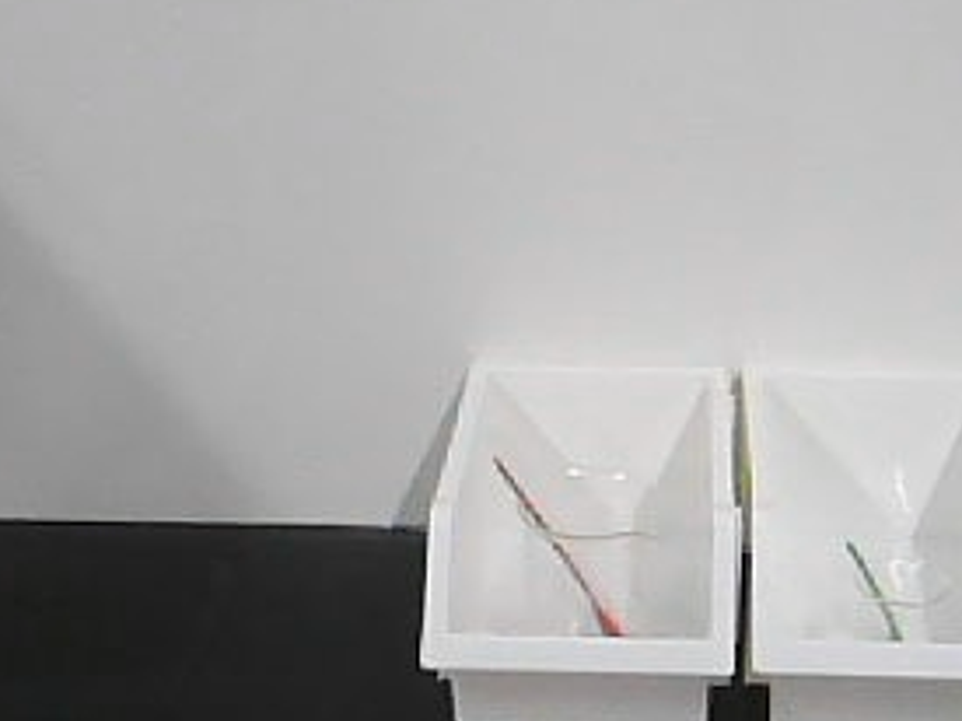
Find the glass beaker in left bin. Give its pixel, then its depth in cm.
(585, 519), 104.3 cm
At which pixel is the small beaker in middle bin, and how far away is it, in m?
(886, 610), 0.967 m
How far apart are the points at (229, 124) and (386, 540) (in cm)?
26.6
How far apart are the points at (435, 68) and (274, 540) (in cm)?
30.9
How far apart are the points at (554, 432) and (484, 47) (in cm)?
23.2
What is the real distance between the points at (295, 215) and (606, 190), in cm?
18.1
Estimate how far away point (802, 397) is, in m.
1.020
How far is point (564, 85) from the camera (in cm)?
96.0
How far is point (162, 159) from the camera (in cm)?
98.2
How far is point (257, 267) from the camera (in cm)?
100.8
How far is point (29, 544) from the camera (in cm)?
106.9
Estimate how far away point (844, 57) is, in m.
0.948
